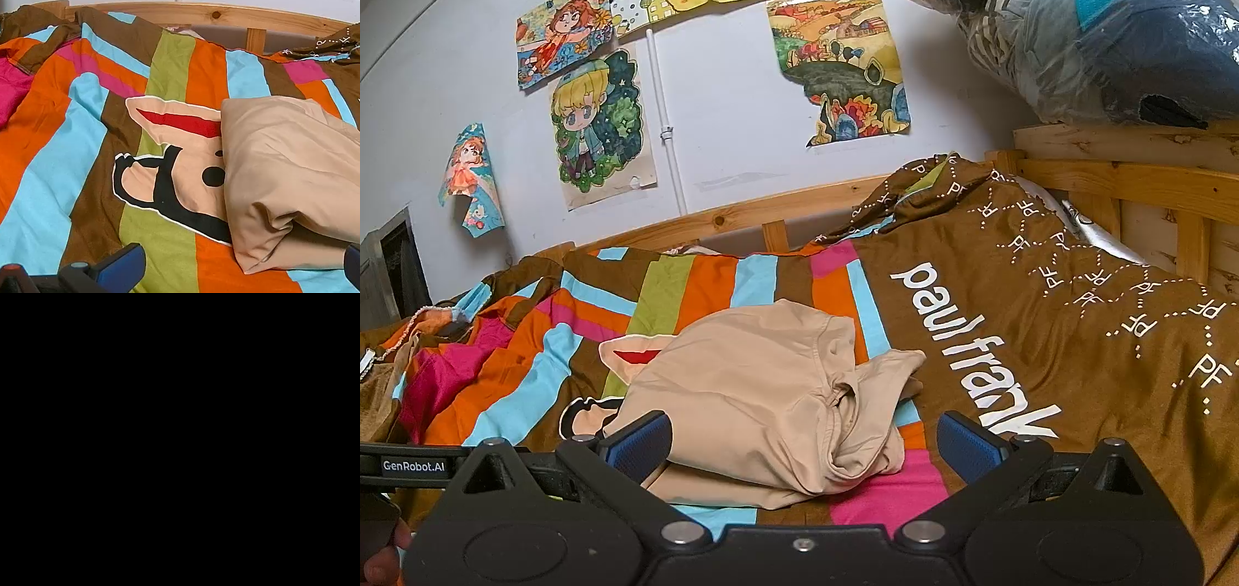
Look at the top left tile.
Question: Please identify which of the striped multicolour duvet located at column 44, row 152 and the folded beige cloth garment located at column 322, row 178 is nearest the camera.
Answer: The folded beige cloth garment.

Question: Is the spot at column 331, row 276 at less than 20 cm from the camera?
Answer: No.

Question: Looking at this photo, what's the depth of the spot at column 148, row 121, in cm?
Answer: 50.7 cm.

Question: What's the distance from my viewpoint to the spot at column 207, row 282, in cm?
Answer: 25.4 cm.

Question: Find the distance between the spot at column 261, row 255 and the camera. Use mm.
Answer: 278 mm.

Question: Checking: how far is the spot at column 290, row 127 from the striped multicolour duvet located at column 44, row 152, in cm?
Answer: 29.1 cm.

